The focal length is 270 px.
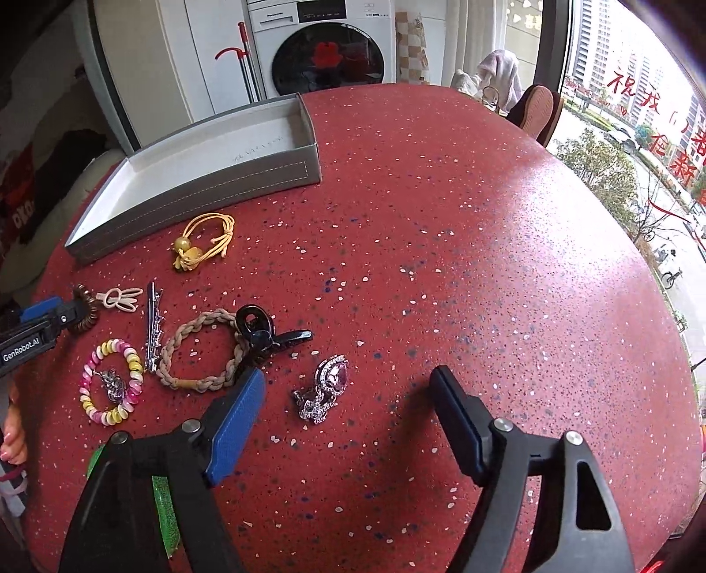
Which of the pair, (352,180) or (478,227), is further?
(352,180)

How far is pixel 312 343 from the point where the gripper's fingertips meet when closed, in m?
0.025

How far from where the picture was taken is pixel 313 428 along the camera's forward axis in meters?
0.114

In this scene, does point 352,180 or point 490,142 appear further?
point 490,142

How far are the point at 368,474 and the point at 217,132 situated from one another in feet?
1.402

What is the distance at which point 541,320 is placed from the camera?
0.132 m

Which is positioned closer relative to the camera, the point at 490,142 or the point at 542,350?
the point at 542,350

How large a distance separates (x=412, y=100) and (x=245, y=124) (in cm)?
26.1

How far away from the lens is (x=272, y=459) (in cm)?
10.7

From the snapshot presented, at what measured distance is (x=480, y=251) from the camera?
0.162m

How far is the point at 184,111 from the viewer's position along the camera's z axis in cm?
68.1

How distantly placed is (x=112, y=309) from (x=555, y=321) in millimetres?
321

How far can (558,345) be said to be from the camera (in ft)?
0.401

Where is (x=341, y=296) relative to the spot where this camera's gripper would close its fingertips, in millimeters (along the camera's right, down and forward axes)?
(-3, -39, 22)

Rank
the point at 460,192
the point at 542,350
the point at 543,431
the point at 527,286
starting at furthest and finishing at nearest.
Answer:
the point at 460,192 > the point at 527,286 > the point at 542,350 > the point at 543,431

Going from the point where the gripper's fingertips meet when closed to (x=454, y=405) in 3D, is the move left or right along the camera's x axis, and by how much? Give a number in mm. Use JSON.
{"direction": "right", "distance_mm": 37}

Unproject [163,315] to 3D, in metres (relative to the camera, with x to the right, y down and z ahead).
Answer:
(-0.123, 0.009, 0.154)

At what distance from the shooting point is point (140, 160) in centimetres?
29.1

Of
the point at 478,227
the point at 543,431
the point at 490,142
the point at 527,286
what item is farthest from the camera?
the point at 490,142

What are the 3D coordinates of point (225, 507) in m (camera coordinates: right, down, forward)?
(-0.058, 0.099, 0.093)

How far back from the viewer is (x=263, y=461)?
10.6cm

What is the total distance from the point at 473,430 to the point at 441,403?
27 millimetres

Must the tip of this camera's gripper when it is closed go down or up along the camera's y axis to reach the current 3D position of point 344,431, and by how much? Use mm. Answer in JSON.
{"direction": "down", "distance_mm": 22}

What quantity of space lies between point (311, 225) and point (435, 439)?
153 millimetres

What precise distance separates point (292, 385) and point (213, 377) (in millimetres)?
42

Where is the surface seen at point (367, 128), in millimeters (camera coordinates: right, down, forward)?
(26, -204, 272)

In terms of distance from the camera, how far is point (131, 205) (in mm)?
240
